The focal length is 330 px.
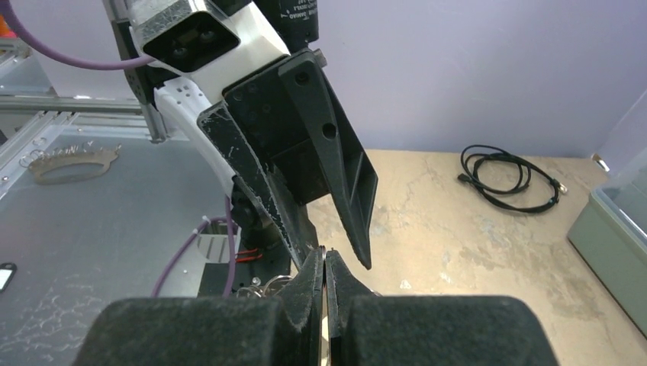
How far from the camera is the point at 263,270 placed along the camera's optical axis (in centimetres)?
50.6

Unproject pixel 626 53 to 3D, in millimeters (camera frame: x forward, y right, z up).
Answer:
(648, 585, 264)

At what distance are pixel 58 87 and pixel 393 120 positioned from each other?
79.6 cm

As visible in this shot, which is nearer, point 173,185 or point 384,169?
point 173,185

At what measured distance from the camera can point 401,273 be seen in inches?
20.85

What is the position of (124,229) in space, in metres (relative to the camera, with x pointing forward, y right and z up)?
(0.543, -0.339, -0.069)

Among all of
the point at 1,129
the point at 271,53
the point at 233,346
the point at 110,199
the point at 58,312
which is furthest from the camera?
the point at 1,129

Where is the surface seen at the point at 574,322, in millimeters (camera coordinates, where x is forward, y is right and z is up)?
(489, 365, -203)

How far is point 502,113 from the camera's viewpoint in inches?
28.65

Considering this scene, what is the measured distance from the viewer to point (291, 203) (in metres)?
0.220

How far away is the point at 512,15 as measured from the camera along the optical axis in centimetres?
59.1

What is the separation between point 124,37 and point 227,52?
352mm

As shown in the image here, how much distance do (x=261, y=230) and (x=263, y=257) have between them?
0.058m

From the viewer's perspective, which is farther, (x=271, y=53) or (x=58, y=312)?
(x=58, y=312)

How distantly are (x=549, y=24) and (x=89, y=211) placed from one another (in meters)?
0.888

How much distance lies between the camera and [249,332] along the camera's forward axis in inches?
1.38

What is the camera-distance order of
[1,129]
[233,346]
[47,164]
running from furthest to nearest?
[1,129], [47,164], [233,346]

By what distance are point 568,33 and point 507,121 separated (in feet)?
0.640

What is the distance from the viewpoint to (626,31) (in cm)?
61.8

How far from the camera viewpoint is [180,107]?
0.473 m

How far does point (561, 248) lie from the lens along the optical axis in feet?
1.926

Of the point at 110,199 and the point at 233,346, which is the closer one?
the point at 233,346

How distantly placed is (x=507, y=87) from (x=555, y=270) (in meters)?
0.373
